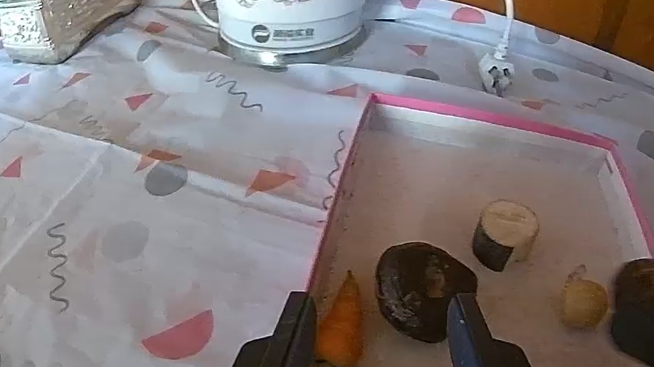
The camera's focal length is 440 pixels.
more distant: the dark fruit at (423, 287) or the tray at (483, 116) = tray
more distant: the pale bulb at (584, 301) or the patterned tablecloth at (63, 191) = patterned tablecloth
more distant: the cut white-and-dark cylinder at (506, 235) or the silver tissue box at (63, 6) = silver tissue box
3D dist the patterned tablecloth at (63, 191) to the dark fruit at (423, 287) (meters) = 0.24
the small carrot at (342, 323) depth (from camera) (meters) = 0.18
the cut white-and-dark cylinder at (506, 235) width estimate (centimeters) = 3
